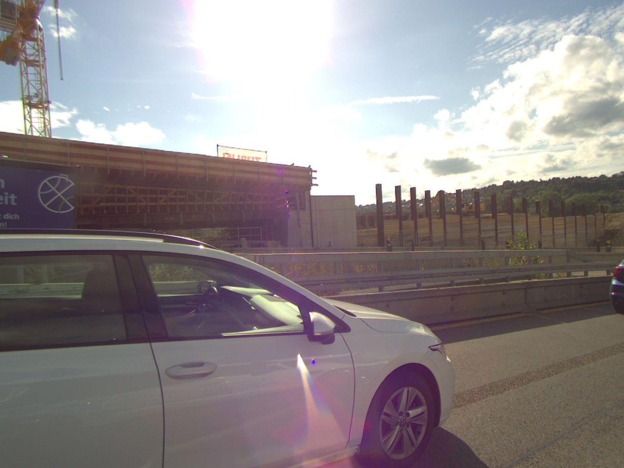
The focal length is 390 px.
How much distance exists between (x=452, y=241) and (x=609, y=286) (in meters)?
30.4

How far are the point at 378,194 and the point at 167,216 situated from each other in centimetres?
1675

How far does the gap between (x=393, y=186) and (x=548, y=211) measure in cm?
2703

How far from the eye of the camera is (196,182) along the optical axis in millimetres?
24121

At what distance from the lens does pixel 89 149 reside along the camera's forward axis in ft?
63.3

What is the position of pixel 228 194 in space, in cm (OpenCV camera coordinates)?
(-570, -258, 2599)

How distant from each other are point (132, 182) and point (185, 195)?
326 cm

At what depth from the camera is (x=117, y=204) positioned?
960 inches

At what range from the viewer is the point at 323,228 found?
29454 mm

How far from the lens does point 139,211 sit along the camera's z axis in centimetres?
2289

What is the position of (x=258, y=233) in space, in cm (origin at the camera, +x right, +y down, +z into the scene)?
(-439, -3, 3120)

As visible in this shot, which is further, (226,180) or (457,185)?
(457,185)

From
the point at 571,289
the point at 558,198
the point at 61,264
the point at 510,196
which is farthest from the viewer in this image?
the point at 558,198

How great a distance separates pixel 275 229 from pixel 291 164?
530cm

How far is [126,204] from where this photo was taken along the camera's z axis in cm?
2503

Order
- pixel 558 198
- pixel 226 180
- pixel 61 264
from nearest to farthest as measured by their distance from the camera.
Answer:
1. pixel 61 264
2. pixel 226 180
3. pixel 558 198

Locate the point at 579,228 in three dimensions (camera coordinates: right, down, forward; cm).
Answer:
(3574, -66, 5392)

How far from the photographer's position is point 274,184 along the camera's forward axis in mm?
26791

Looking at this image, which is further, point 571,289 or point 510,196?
point 510,196

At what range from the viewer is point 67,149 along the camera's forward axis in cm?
1871

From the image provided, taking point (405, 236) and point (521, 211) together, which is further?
point (521, 211)

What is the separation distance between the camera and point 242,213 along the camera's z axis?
2676 centimetres

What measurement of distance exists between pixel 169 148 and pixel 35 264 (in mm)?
21852
